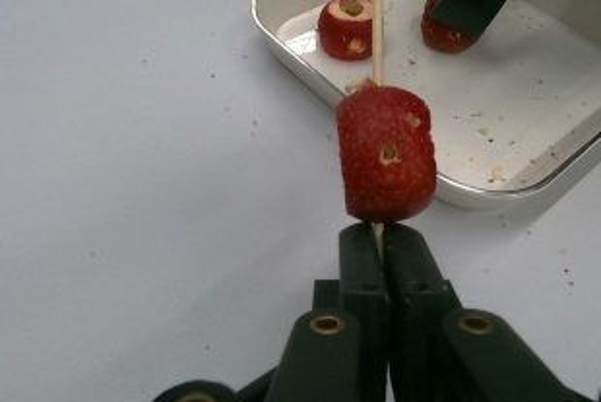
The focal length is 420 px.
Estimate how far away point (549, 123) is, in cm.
17.8
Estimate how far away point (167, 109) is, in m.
0.17
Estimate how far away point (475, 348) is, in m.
0.06
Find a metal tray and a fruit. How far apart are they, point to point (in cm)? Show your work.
Metal tray: pixel (532, 98), depth ≈ 18.6 cm
Fruit: pixel (382, 115), depth ≈ 8.7 cm
Offset in the image plane ≈ 8.6 cm
Depth offset = 18.6 − 8.7 = 9.9 cm
Straight-line distance = √(offset in the image plane² + depth offset²) = √(8.6² + 9.9²) = 13.1 cm
